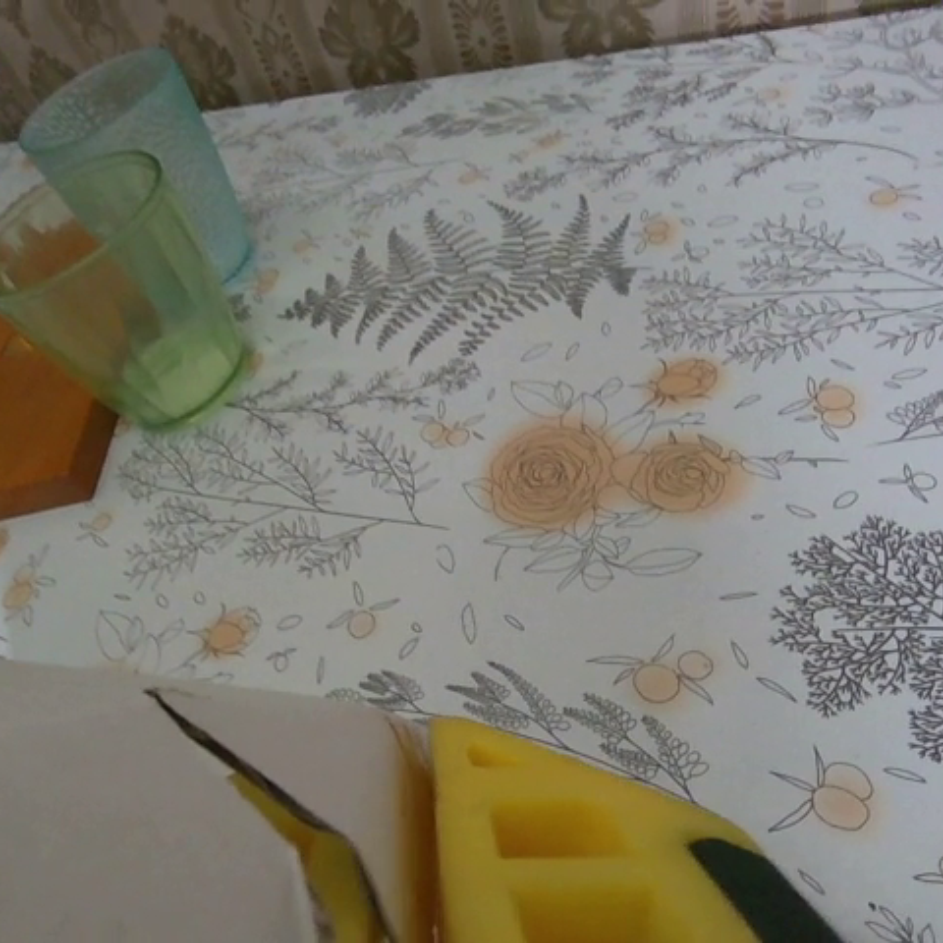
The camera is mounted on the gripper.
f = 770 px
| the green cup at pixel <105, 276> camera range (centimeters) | 26.2 |
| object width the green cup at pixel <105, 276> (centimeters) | 7.0 |
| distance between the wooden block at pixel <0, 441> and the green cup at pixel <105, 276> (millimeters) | 122 |
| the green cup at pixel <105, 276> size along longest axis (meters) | 0.109 |
